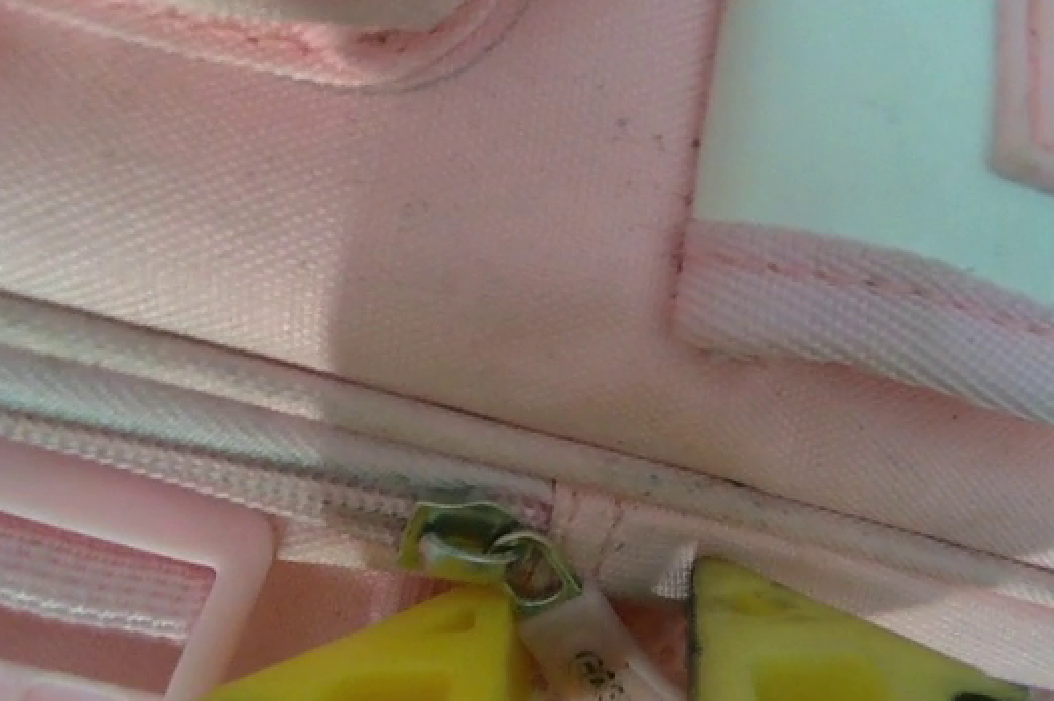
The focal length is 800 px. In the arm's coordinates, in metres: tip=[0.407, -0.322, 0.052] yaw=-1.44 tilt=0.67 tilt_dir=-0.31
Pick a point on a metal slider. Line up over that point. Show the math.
Metal slider: pixel (474, 540)
Going straight down, the gripper lands at: (614, 609)
Offset right in the image ≈ -0.019 m
Offset up in the image ≈ 0.011 m
Image right, in the arm's axes = (cos(yaw), sin(yaw)) = (cos(-1.44), sin(-1.44)) = (0.130, -0.991)
Image up, in the arm's axes = (-sin(yaw), cos(yaw)) = (0.991, 0.130)
Move = offset right × image right + offset up × image up = -0.019 × (0.130, -0.991) + 0.011 × (0.991, 0.130) = (0.008, 0.020) m
Target = tip + move = (0.407, -0.322) + (0.008, 0.020) = (0.415, -0.302) m
Distance to move = √(0.008² + 0.020²) = 0.022 m
Lined up before moving (within 0.02 m)? 0.022 ≥ 0.02, so no
